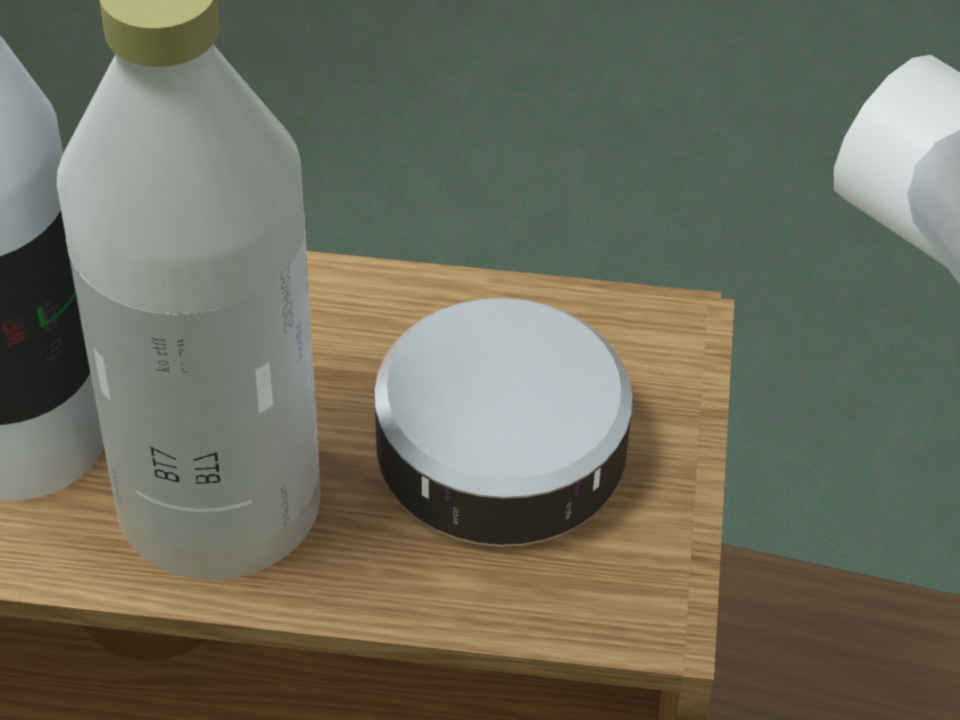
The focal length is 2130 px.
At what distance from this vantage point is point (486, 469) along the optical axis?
67.8 cm

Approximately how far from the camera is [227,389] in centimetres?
62.0

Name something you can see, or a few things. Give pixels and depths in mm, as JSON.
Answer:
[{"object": "can", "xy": [502, 421], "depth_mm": 690}]

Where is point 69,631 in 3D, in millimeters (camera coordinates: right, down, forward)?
(-163, 108, 848)

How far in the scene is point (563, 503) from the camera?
68.6 centimetres

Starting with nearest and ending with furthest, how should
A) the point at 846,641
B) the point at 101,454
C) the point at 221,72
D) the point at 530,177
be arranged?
the point at 221,72 → the point at 101,454 → the point at 846,641 → the point at 530,177

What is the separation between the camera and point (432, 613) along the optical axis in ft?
2.24

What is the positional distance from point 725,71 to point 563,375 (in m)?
1.91

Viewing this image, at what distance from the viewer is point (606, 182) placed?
243.7 centimetres

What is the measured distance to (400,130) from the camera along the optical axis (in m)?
2.49

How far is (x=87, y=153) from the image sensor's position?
576 mm

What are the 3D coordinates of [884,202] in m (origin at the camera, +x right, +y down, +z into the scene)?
(0.143, -0.056, 0.754)

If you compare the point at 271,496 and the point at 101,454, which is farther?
the point at 101,454

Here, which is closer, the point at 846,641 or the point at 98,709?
the point at 98,709

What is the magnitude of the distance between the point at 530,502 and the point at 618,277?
167.2cm

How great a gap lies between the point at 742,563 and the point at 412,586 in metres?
0.41

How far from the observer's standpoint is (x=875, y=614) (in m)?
1.05

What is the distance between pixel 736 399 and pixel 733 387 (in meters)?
0.02
